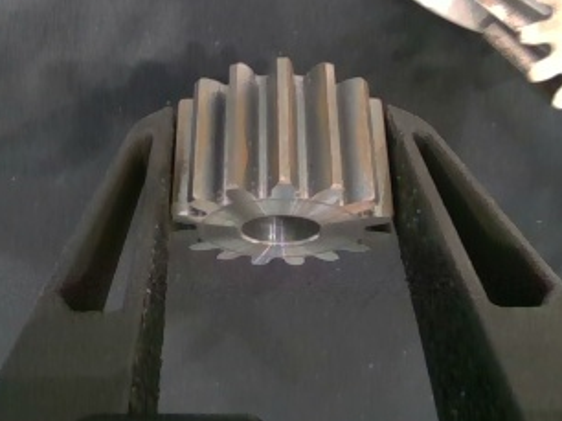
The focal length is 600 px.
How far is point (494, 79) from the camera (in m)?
0.147
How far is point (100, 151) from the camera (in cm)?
16.2
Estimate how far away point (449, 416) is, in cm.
8.4
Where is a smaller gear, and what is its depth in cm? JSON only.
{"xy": [280, 166], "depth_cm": 9.9}
